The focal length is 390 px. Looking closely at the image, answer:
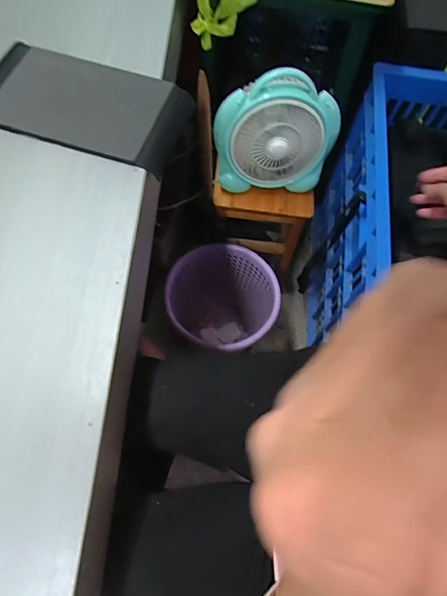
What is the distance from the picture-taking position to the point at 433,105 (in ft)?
2.810

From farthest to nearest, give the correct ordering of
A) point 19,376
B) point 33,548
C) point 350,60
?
point 350,60 → point 19,376 → point 33,548

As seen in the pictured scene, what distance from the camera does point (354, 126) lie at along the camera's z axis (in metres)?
0.933

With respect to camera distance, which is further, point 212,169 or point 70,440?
point 212,169

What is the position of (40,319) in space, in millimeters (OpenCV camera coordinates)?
(-200, 24, 432)

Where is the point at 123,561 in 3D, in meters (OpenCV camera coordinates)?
(-0.111, 0.292, 0.437)

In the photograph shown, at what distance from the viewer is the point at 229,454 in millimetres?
493

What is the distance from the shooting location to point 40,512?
0.352m

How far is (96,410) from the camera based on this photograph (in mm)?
387

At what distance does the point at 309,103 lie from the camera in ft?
2.337

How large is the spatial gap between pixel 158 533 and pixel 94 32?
762mm

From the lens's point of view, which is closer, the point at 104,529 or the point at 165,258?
the point at 104,529

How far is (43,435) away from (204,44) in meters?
0.782

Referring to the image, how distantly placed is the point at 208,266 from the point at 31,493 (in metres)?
0.734

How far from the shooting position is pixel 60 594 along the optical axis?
1.068ft

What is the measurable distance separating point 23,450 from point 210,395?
0.205 metres

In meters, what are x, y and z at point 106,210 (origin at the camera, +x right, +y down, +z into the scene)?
(-0.144, -0.108, 0.486)

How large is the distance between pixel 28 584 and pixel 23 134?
49.6cm

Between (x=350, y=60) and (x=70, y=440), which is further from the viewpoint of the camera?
(x=350, y=60)

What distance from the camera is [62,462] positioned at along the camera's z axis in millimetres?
369

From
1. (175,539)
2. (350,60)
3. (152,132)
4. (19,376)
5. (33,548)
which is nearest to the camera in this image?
(33,548)

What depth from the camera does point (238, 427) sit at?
0.475 m

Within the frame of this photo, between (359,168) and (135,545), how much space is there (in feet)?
2.688
